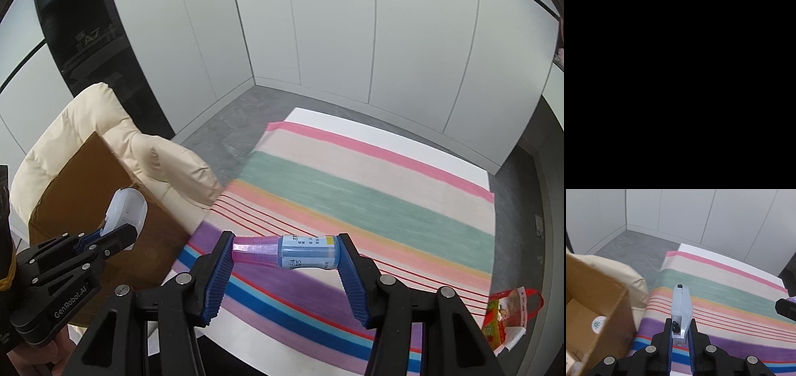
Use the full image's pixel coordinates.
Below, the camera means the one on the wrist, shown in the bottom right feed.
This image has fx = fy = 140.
> How far does the camera sit from the pale blue case at x=681, y=311, in mm?
~102 mm
> How much further from the lens than the point at x=579, y=280 is the point at x=645, y=323, in mm?
~80 mm
> is the camera less than 200 mm away from the point at x=582, y=255
no
